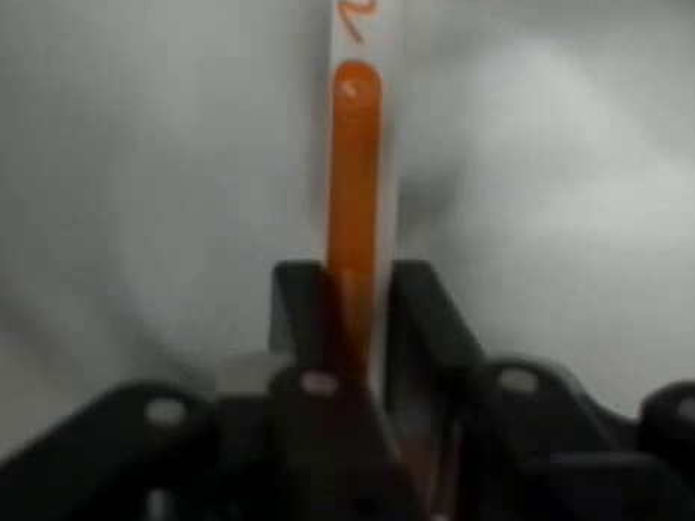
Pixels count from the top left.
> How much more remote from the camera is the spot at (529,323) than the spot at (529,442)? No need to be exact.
8 cm
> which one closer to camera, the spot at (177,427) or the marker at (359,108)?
The spot at (177,427)
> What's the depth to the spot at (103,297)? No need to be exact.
19 cm
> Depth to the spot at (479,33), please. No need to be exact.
19 cm
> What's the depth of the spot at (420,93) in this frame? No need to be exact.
19 cm
